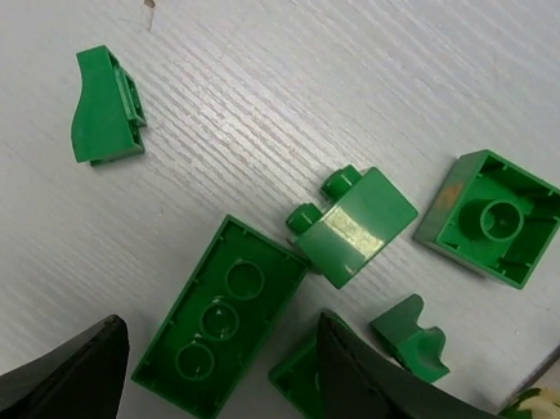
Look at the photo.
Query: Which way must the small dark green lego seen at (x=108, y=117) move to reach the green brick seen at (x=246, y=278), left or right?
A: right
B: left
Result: A
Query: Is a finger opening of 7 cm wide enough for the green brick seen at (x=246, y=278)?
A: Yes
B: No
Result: A
